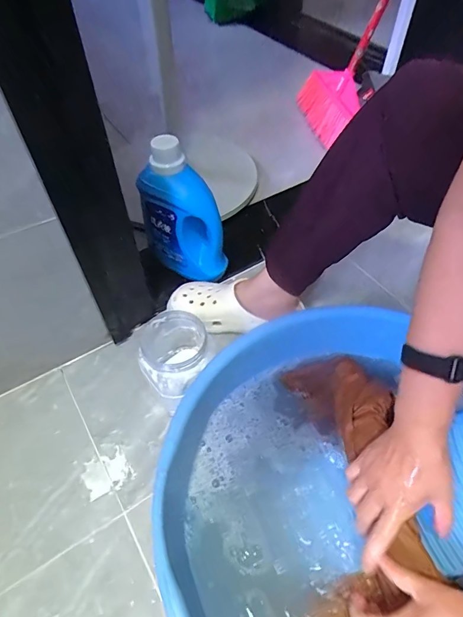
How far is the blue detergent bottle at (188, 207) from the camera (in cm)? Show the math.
Edges: (165, 133), (195, 280)
Real size: about 27.4 cm
Apparent size = sqrt((195 - 165)^2 + (280 - 133)^2) = 150 px
Focal length: about 390 px
Distance from the camera = focal length * real size / apparent size = 390 * 27.4 / 150 = 71.2 cm
